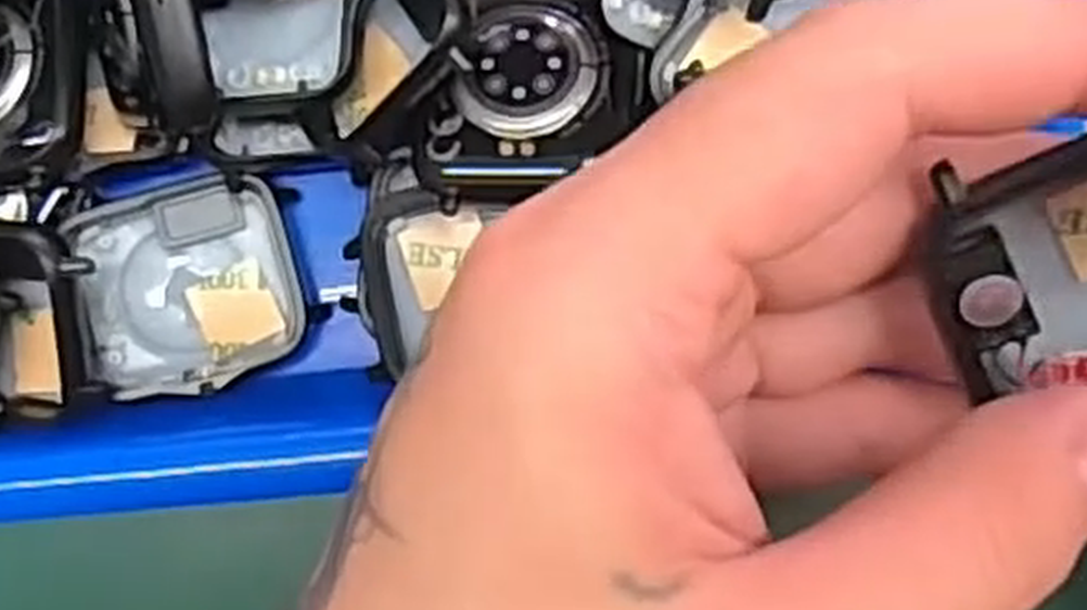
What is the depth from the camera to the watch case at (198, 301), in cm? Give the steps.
Opposite edges: (72, 313), (298, 262)
Real size parallel to the image plane ≈ 4.3 cm
Apparent size = sqrt((298 - 72)^2 + (313 - 262)^2) = 232 px
Focal length ≈ 1300 px
Depth = focal length * real size / apparent size = 1300 * 4.3 / 232 = 24.1 cm
